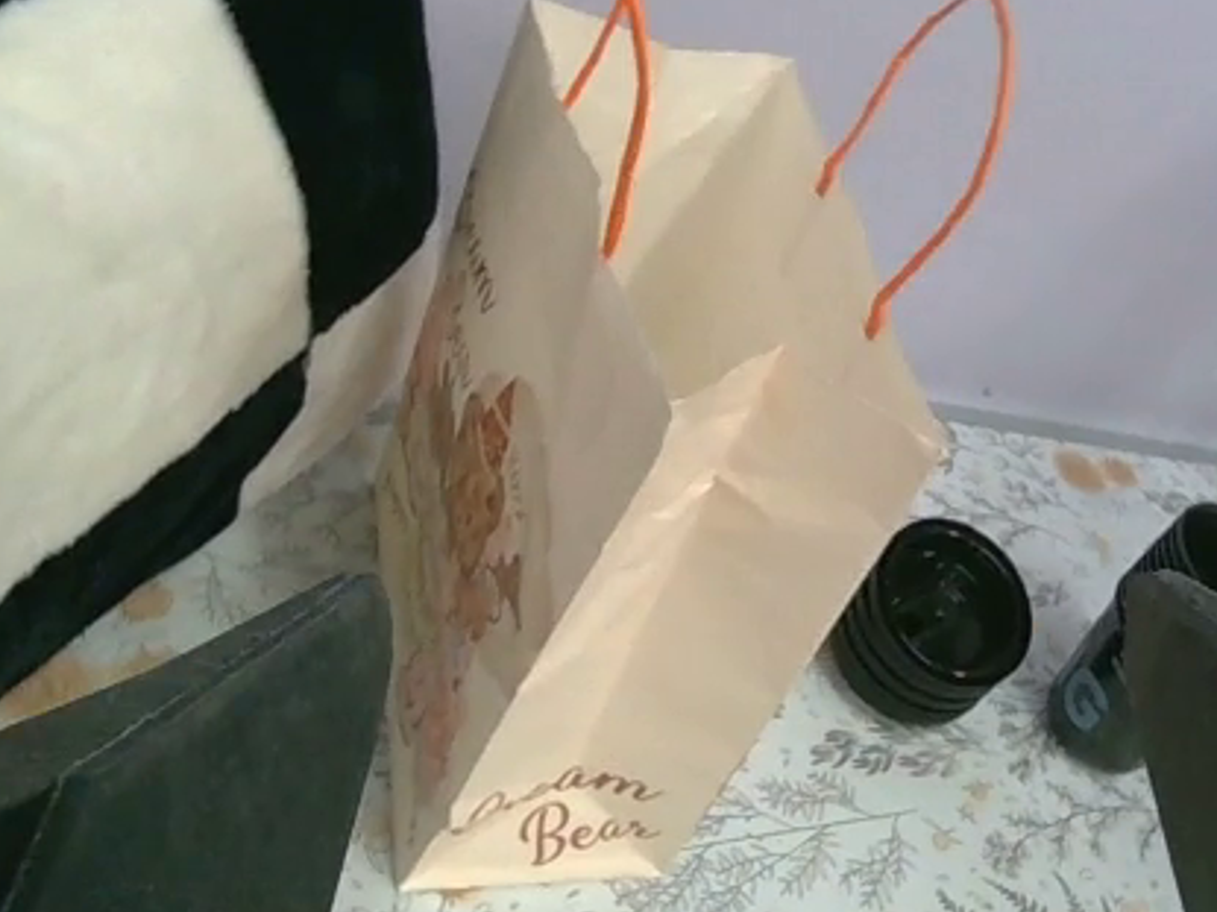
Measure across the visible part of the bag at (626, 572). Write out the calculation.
Actual size ~ 33.7 cm
Edges: (532, 881), (783, 60)
Size in pixels = sqrt((783 - 532)**2 + (881 - 60)**2) = 859 px
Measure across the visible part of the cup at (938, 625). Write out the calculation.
Actual size ~ 10.5 cm
Edges: (881, 710), (995, 543)
Size in pixels = sqrt((995 - 881)**2 + (710 - 543)**2) = 202 px
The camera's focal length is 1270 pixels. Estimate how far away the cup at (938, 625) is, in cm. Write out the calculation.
Depth = focal length * actual size / size in pixels = 1270 * 10.5 / 202 = 66.0 cm
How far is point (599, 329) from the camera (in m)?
0.36
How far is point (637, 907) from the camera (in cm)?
51.8
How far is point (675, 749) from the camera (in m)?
0.47
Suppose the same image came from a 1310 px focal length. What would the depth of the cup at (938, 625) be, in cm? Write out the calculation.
Depth = focal length * actual size / size in pixels = 1310 * 10.5 / 202 = 68.1 cm
